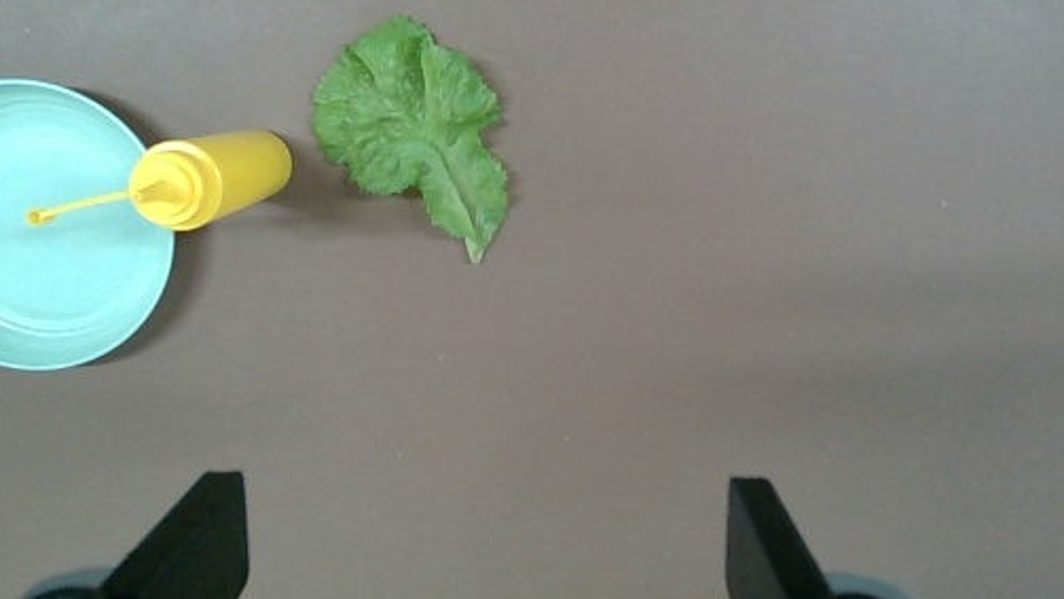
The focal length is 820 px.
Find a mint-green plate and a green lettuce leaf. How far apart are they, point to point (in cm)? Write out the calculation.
Mint-green plate: pixel (20, 295), depth ~ 57.0 cm
Green lettuce leaf: pixel (405, 104), depth ~ 55.0 cm
Gap across the image ~ 30.5 cm
Depth gap = 57.0 - 55.0 = 2.0 cm
Total distance = sqrt(gap across the image**2 + depth gap**2) = sqrt(30.5**2 + 2.0**2) = 30.6 cm
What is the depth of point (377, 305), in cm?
57.8
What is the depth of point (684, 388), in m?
0.59
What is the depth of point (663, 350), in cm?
58.2
